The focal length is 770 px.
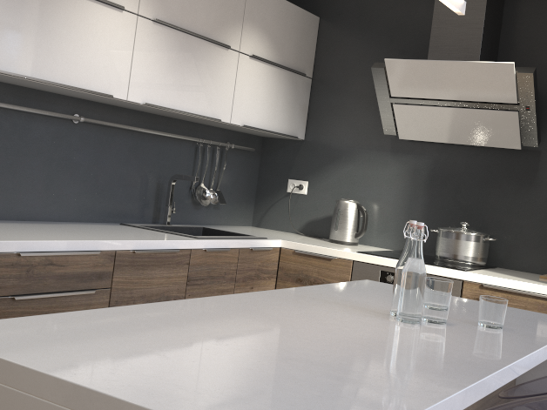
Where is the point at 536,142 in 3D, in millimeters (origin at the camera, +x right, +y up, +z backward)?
(1395, 333, -4066)

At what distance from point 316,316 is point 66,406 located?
3.00ft

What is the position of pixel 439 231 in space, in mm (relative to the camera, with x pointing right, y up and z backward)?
(900, -141, -4179)

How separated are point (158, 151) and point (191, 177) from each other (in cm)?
27

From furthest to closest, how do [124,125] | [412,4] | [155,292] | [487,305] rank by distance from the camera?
[412,4], [124,125], [155,292], [487,305]

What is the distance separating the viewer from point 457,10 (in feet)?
7.44

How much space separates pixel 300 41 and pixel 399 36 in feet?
2.00

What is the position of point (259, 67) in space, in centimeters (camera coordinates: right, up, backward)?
(-8, 79, -441)

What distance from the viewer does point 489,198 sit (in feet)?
14.1

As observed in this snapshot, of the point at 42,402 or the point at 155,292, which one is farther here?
the point at 155,292

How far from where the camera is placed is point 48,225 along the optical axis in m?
3.49

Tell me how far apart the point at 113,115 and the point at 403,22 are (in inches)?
73.0

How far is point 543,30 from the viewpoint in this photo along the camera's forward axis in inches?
164

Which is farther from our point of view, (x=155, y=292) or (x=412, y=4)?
(x=412, y=4)

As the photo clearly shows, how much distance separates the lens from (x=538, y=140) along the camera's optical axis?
4076 mm

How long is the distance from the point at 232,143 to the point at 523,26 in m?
1.85

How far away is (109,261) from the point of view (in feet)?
10.4

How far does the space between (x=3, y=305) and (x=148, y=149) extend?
5.21ft

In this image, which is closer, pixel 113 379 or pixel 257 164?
pixel 113 379

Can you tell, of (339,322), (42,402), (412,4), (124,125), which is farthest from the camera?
(412,4)

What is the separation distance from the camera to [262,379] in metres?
1.30

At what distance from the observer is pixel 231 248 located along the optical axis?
12.8ft

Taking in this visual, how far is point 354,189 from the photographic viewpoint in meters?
4.74
